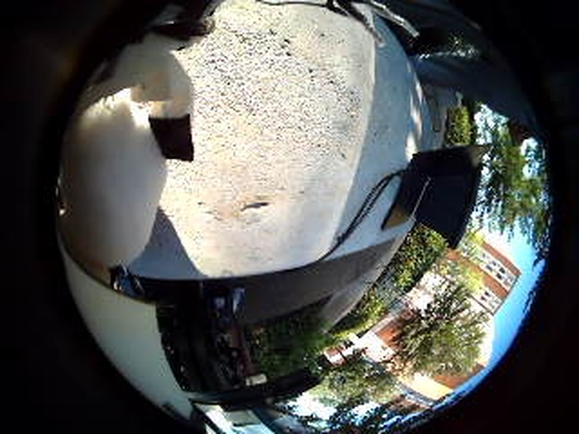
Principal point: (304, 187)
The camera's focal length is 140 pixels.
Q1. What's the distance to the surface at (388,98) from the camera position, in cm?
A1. Around 18.0 cm.

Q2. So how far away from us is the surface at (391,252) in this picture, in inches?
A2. Maybe 113.5 in.

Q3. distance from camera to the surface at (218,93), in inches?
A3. About 3.2 in from the camera.

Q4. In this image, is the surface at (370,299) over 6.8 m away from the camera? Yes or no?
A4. No.

